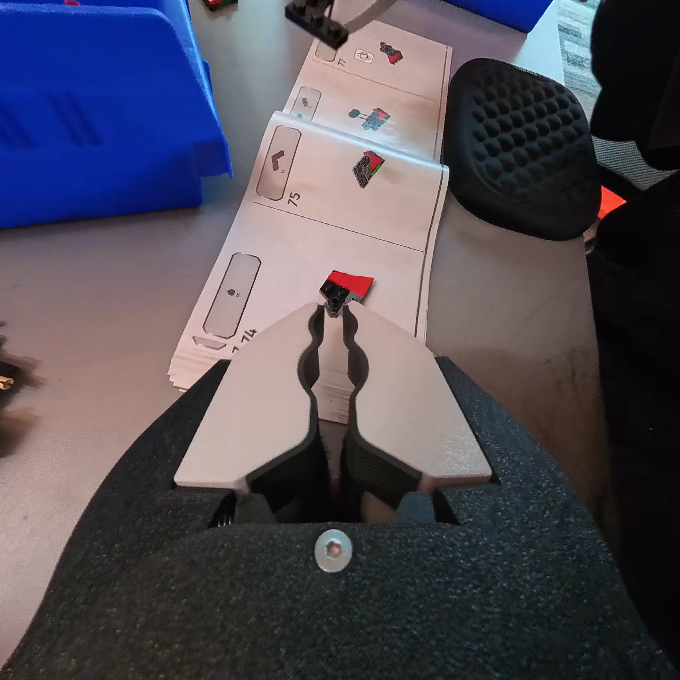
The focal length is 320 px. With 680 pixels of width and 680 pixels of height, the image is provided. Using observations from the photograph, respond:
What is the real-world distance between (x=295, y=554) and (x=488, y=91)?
346 millimetres

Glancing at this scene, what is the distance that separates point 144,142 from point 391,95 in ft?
0.712

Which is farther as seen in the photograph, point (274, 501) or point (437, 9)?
point (437, 9)

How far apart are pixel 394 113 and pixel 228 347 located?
0.234m

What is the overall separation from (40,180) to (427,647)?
0.696 ft

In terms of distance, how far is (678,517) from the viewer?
158 millimetres

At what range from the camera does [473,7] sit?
1.109 ft

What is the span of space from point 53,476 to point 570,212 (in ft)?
1.121

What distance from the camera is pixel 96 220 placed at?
0.582 feet

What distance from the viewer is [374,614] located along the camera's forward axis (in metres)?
0.045

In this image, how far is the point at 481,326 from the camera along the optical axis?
20.5 cm

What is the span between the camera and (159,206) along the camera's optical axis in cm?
18.2

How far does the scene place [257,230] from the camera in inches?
7.70

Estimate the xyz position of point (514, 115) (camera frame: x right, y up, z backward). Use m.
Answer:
(0.142, 0.183, -0.256)

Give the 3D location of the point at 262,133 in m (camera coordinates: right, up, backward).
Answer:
(-0.056, 0.150, -0.225)

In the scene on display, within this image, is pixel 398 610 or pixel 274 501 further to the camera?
pixel 274 501

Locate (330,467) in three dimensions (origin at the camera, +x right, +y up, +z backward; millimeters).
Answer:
(-5, -62, -159)

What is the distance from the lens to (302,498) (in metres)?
0.152

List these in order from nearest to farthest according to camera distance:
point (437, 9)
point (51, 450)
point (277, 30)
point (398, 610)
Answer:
point (398, 610), point (51, 450), point (277, 30), point (437, 9)

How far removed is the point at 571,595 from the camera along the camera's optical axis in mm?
50

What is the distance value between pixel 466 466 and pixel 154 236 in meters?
0.196

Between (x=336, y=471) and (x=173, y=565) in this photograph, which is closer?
(x=173, y=565)

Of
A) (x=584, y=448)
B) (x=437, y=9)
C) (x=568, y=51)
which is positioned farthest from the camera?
(x=568, y=51)
